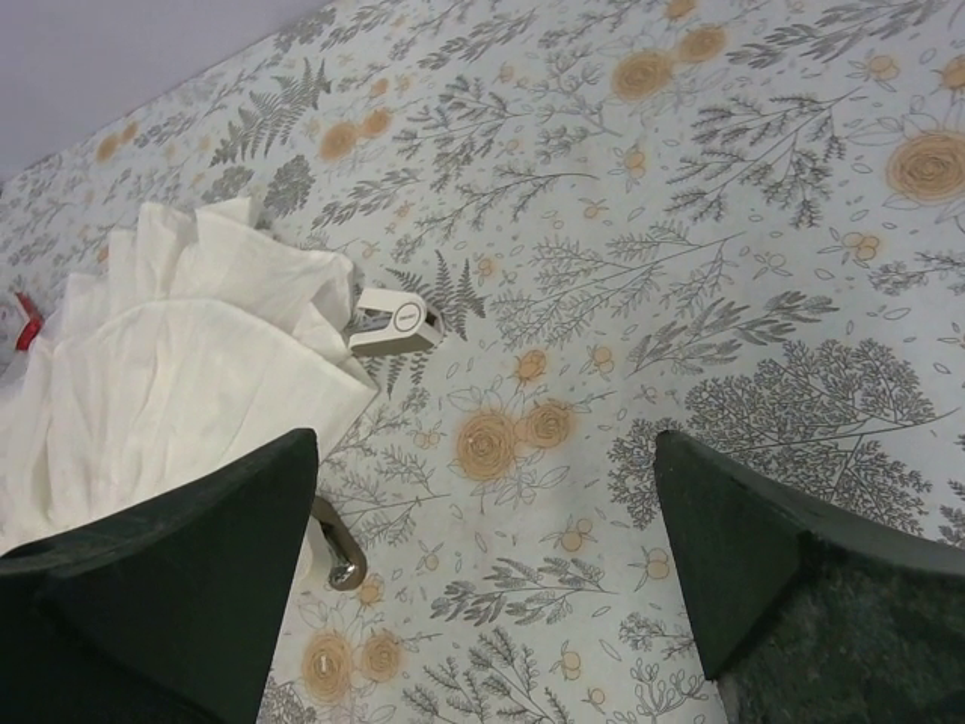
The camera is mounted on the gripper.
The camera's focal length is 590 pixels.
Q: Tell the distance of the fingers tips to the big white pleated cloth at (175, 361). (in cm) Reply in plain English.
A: Straight-line range from the fingertips to the big white pleated cloth at (175, 361): 40.0 cm.
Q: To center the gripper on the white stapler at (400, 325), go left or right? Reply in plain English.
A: For alignment with the white stapler at (400, 325), the direction of travel is left.
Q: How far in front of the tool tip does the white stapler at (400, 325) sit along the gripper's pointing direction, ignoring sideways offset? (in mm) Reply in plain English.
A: Along the gripper's pointing direction, the white stapler at (400, 325) lies ahead of the fingertips by 185 mm.
